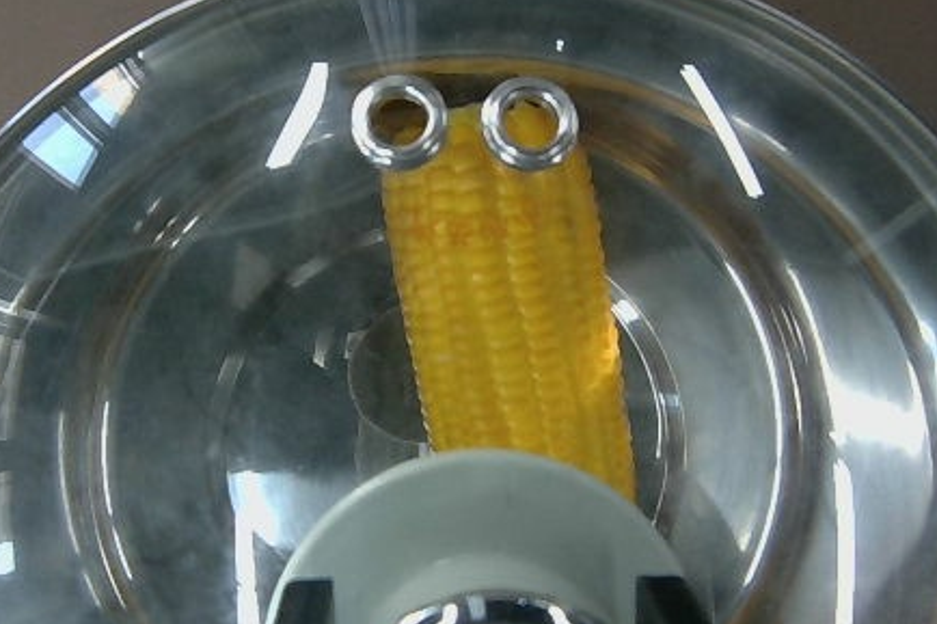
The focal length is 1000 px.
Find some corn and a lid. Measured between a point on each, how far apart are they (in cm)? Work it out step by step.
Corn: at (497, 253), depth ≈ 22.1 cm
Lid: at (104, 415), depth ≈ 24.2 cm
Offset across the image ≈ 10.2 cm
Depth offset = 24.2 - 22.1 = 2.1 cm
Distance = √(offset across the image² + depth offset²) = √(10.2² + 2.1²) = 10.4 cm
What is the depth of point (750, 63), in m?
0.191
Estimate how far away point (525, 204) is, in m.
0.219
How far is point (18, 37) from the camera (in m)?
0.307
